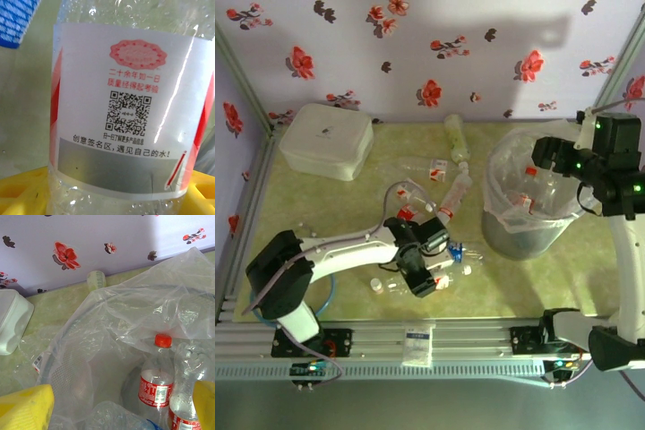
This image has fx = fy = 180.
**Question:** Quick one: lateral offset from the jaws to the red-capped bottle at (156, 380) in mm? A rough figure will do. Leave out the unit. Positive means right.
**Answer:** 65

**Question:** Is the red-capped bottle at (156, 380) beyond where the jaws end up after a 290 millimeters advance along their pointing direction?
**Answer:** No.

